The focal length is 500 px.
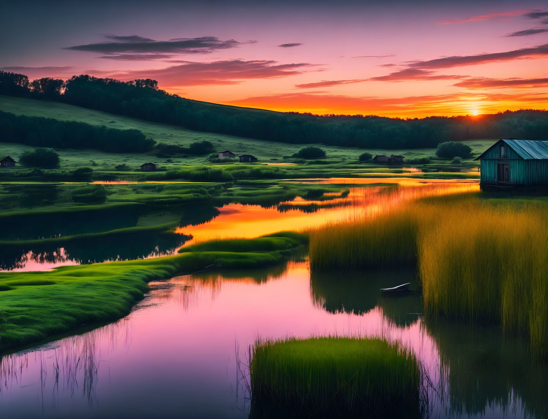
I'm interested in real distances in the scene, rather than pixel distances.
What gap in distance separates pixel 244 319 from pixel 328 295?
3896 mm

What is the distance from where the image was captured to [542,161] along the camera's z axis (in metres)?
40.4

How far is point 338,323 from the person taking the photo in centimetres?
1559

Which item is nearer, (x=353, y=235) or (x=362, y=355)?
(x=362, y=355)

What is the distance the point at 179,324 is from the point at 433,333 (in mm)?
7467

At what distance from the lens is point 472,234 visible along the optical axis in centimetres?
1634

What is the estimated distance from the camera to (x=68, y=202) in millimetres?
51594

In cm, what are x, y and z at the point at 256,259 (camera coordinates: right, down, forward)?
(-80, 231, 2323)

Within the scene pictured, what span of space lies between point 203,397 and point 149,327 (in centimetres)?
481

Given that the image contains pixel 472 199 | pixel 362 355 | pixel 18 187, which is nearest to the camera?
pixel 362 355

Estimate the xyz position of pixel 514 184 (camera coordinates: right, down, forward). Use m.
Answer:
(19.31, -2.03, 40.53)

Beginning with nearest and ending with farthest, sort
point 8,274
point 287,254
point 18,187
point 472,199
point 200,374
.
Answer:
point 200,374 → point 8,274 → point 287,254 → point 472,199 → point 18,187

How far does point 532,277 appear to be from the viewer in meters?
12.9

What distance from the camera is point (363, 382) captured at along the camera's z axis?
9523 mm

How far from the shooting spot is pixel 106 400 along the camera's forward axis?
10680 mm

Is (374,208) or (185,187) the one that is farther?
(185,187)

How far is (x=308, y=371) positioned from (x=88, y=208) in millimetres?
41451

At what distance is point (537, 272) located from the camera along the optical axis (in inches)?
513

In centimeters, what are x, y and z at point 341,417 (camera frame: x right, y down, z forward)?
(125, 384, 928)

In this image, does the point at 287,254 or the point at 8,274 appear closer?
the point at 8,274

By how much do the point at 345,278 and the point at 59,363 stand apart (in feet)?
38.1

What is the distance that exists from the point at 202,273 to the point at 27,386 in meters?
11.0

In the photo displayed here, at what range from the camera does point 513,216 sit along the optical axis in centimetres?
1939
